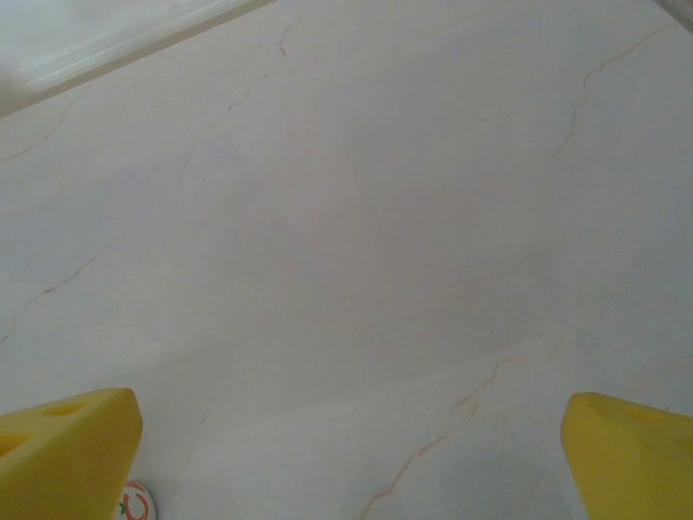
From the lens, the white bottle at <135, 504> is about 0.204 m away.
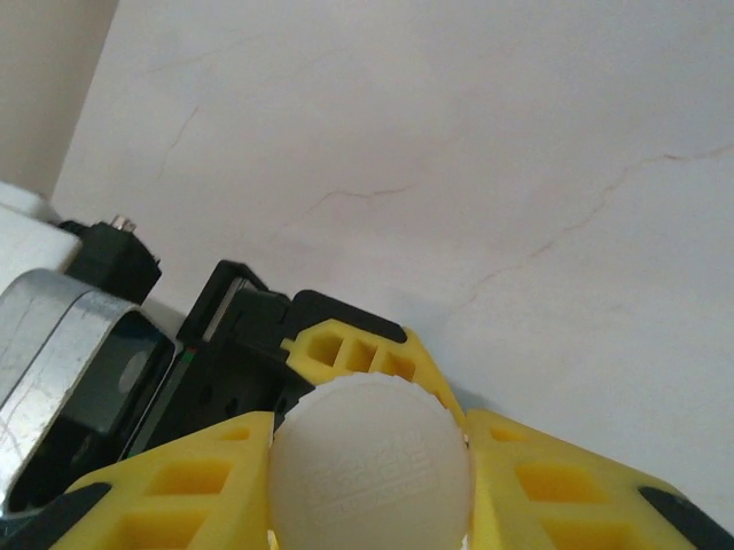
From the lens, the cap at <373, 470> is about 0.078 m away.
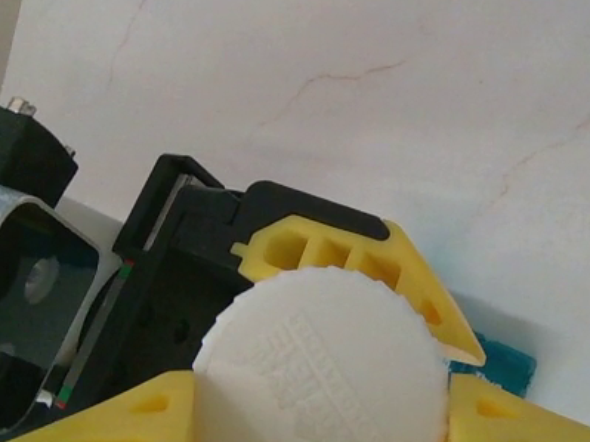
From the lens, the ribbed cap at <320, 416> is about 0.085 m away.
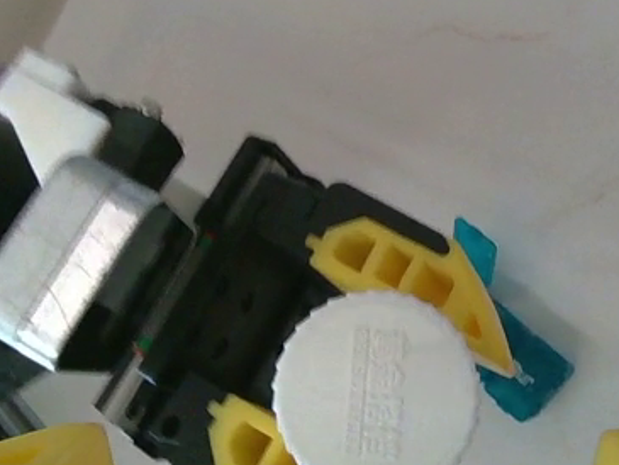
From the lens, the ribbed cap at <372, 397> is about 0.129 m away.
